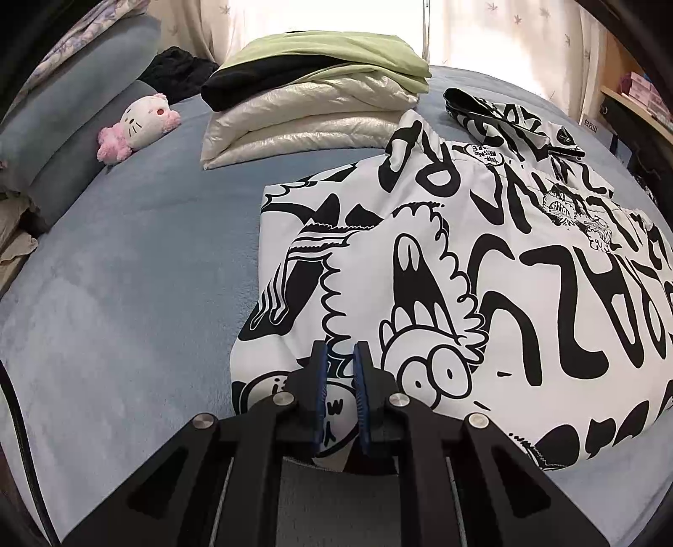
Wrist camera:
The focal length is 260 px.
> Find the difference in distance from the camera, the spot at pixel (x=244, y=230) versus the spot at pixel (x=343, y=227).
4.5 centimeters
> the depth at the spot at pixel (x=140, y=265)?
19.3 centimeters
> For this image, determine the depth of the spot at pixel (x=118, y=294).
17.5 centimeters
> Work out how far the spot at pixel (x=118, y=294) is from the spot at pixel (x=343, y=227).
20.7 centimeters
